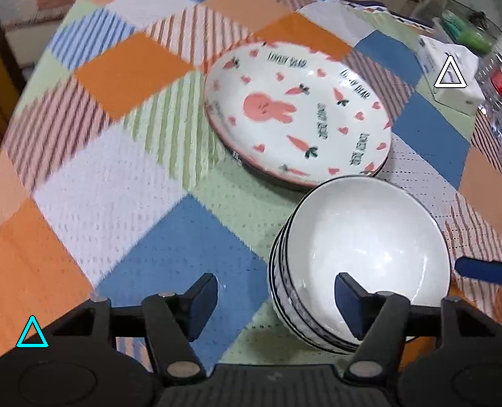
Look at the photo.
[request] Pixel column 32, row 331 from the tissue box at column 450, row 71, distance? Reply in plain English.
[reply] The actual distance between pixel column 32, row 331 and the tissue box at column 450, row 71 is close to 25.1 in.
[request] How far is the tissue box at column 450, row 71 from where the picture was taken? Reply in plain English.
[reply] In camera coordinates, the tissue box at column 450, row 71 has a depth of 15.5 in.
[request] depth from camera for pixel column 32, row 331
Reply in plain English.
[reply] The distance between the lens and pixel column 32, row 331 is 8.1 in.
